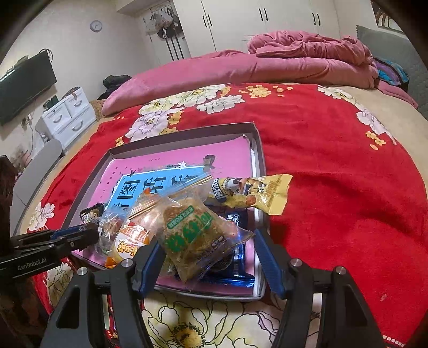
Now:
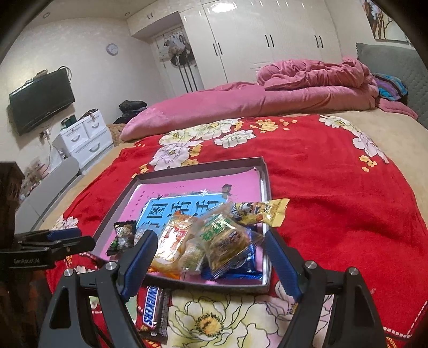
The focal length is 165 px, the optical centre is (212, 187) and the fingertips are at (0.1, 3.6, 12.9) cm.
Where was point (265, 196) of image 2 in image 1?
[257, 170]
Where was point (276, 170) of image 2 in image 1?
[270, 138]
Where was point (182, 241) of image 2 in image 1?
[151, 229]
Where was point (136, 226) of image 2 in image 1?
[104, 209]
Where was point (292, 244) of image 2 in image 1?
[297, 233]
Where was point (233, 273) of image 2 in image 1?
[215, 276]
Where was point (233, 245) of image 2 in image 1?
[215, 239]
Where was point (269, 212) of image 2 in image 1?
[265, 193]
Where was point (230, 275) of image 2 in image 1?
[212, 278]
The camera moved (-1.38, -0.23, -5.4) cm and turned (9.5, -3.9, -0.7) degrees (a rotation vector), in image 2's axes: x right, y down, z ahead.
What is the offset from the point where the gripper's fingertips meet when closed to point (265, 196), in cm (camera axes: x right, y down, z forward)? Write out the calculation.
Match in image 1: (257, 170)
Lens distortion: small
Corrected for the turn = (257, 170) rotated by (-9.5, 3.9, 0.7) degrees = (269, 198)
Shift in x = 269 − 265 = 4 px, too small to triangulate
Depth by eye ≈ 24.5 cm
Right of the camera ≈ 8.2 cm
Down from the camera ≈ 1.4 cm
From the fingertips = (right, down, depth) − fingertips = (8.2, 1.4, 24.5) − (0.1, 3.6, 12.9) = (8.1, -2.2, 11.6) cm
Would the fingertips close on that exact spot? no
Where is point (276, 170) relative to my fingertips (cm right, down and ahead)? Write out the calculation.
Match in image 1: (270, 138)
Lens distortion: small
Corrected for the turn = (270, 138) rotated by (-9.5, 3.9, 0.7) degrees = (281, 167)
Shift in x = 281 − 276 = 5 px, too small to triangulate
Depth by eye ≈ 28.6 cm
Right of the camera ≈ 11.8 cm
Down from the camera ≈ -3.2 cm
From the fingertips = (right, down, depth) − fingertips = (11.8, -3.2, 28.6) − (0.1, 3.6, 12.9) = (11.7, -6.8, 15.7) cm
Would the fingertips close on that exact spot? no
